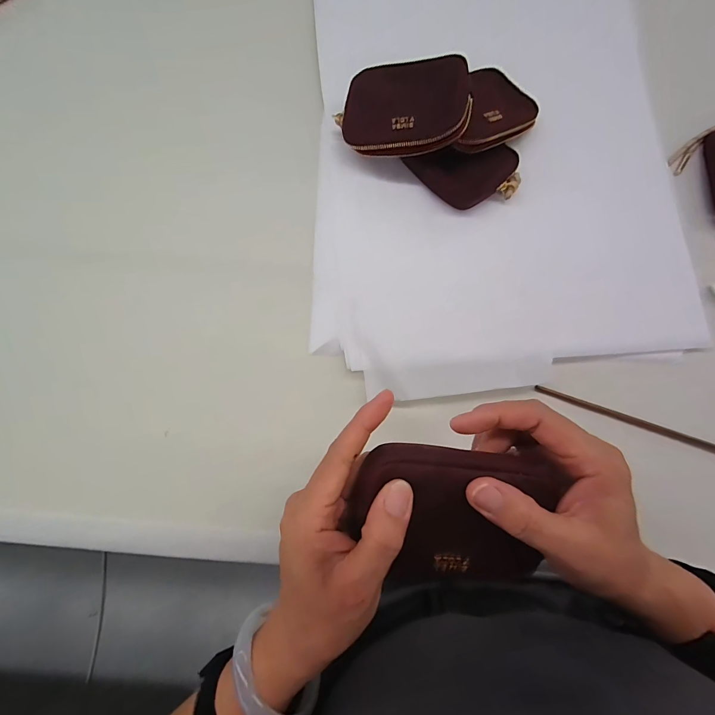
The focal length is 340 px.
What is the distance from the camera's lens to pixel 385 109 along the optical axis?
33.0 cm

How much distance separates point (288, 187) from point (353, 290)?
46.7 cm

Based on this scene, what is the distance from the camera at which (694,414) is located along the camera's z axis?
0.40 meters

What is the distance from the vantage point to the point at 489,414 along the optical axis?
0.636 feet

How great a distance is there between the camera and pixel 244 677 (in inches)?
7.83

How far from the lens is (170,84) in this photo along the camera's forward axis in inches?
22.00

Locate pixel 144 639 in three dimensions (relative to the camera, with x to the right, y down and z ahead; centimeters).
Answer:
(-60.3, 79.7, 97.0)

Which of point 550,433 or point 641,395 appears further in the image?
point 641,395

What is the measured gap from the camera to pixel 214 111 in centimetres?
61.0

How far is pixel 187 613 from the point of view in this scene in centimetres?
101.5

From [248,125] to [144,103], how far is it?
6.63 inches

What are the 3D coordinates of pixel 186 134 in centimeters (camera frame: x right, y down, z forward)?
(-29.7, -38.6, 59.4)

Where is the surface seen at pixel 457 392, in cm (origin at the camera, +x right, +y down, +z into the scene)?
(9.3, 3.2, 31.7)

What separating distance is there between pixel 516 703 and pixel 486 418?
13.0 cm

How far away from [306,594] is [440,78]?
1.358ft

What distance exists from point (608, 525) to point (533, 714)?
0.09 metres

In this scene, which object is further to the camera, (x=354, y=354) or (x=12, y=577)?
(x=12, y=577)

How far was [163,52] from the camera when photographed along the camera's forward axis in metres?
0.54

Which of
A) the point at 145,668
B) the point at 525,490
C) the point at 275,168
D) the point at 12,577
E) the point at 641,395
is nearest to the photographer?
the point at 525,490

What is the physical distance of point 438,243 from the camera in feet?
1.12

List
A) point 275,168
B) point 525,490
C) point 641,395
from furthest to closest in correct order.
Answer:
point 275,168 → point 641,395 → point 525,490

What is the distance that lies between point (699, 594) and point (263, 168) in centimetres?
78.7

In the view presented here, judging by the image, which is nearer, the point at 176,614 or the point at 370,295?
the point at 370,295
